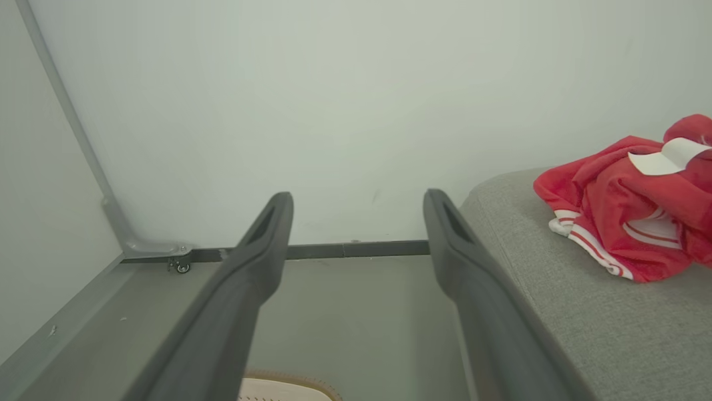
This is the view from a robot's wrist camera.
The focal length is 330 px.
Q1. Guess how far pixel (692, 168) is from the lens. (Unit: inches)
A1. 9.6 inches.

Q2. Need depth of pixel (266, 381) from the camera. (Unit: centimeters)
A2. 48.2 centimeters.

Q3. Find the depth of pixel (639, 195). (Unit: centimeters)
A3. 26.8 centimeters.

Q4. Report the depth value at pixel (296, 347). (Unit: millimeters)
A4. 698 millimeters.

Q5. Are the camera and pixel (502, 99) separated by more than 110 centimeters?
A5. No.

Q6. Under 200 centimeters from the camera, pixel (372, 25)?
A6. Yes.

